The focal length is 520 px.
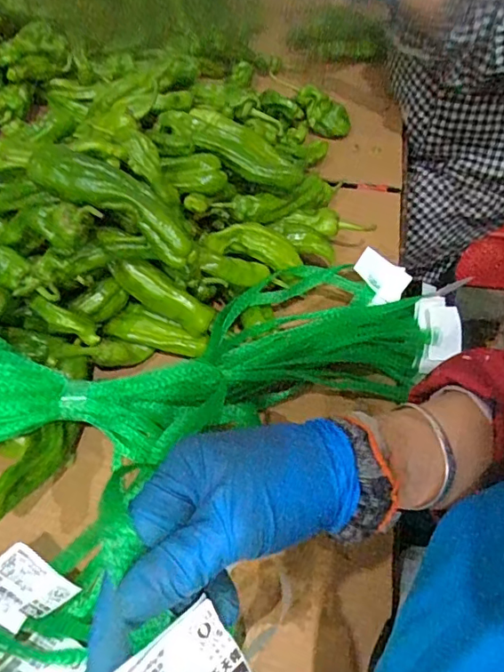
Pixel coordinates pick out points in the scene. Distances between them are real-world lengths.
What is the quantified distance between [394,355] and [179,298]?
0.740 ft

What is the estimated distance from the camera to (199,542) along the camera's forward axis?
8.61 inches

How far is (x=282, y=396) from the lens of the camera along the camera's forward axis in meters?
0.504

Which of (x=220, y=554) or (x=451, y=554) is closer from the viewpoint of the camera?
(x=220, y=554)

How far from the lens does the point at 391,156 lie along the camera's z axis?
2.553 ft

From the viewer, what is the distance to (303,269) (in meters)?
0.565

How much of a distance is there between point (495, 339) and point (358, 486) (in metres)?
1.327

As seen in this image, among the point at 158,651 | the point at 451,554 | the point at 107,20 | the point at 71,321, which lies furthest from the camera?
the point at 107,20

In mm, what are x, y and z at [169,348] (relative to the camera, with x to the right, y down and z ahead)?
(-85, 13, 535)

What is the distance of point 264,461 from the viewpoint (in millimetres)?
237

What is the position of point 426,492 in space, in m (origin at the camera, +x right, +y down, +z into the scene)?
(0.097, 0.087, 0.293)

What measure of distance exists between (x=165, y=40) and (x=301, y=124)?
34.7 centimetres

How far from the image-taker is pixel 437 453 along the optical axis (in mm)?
287

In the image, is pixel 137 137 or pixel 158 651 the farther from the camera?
pixel 137 137

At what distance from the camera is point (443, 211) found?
836 millimetres

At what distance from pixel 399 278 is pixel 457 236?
0.386 metres

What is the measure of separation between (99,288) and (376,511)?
1.176ft

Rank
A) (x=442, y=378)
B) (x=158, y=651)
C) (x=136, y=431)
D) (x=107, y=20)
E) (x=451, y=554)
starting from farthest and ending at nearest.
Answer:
(x=107, y=20)
(x=136, y=431)
(x=442, y=378)
(x=451, y=554)
(x=158, y=651)

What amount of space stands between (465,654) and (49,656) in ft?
0.907

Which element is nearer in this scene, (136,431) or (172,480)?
(172,480)

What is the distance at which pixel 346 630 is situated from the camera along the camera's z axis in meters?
0.395

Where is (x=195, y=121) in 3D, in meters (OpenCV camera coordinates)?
(-0.064, -0.242, 0.577)

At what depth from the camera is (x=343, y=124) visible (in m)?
0.796
